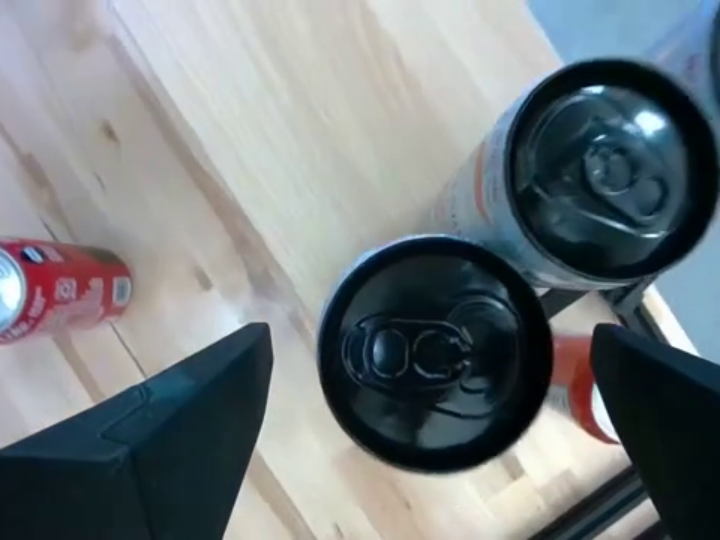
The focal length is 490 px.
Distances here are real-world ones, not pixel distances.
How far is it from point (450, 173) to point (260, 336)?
19.4 centimetres

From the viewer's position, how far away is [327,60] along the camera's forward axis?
271 millimetres

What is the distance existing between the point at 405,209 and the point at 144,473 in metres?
0.219

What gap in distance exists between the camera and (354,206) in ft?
0.880

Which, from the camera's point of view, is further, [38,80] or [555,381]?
[38,80]

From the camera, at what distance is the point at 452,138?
0.881 ft

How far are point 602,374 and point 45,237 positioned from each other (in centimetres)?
44.2

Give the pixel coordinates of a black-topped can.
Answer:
(435, 348)

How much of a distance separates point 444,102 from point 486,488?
1.038 ft

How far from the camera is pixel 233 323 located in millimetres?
413

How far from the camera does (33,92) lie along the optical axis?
419mm

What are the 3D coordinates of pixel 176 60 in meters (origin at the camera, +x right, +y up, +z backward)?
(-0.099, 0.114, -0.272)

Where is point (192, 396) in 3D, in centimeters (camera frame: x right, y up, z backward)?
(-2.5, -1.9, -7.4)

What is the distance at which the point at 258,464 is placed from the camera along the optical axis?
410mm

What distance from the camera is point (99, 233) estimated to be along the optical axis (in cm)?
41.6

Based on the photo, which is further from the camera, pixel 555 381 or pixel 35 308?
pixel 555 381

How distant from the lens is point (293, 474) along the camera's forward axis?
1.344 ft

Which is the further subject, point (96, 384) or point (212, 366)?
point (96, 384)
